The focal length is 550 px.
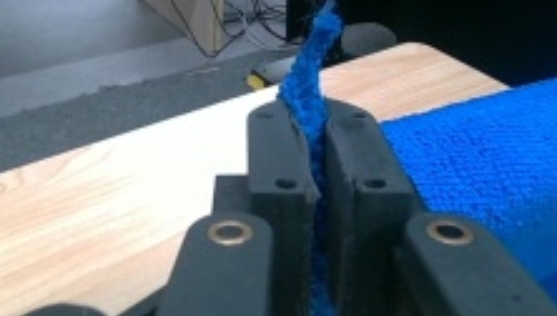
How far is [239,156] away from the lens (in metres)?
0.456

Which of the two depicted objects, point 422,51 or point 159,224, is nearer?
point 159,224

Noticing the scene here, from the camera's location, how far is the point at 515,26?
126.5 centimetres

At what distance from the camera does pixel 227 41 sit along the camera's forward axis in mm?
1833

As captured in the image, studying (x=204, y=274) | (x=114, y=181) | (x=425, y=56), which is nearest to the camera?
(x=204, y=274)

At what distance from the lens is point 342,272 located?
8.6 cm

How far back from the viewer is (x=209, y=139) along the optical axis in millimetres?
469

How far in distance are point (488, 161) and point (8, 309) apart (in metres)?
0.294

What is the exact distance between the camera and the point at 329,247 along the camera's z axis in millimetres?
93

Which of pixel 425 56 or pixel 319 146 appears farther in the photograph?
pixel 425 56

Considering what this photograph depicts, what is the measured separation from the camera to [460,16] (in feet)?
4.537

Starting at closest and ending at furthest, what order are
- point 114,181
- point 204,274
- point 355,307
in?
point 204,274
point 355,307
point 114,181

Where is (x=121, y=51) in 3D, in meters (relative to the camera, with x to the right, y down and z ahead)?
(-0.508, -0.345, 1.716)

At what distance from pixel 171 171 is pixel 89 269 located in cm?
10.8

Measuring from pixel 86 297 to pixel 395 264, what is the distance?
29.3 centimetres

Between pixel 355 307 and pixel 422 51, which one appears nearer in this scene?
pixel 355 307

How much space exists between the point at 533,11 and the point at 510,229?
1266 mm

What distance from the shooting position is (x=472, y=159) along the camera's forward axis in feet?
0.425

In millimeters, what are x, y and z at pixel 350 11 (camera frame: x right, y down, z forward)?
(209, -434, 1589)

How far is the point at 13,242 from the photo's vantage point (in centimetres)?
35.7

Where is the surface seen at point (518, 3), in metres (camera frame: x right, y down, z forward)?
(0.544, -0.353, 1.242)

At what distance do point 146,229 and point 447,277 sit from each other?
0.337 meters
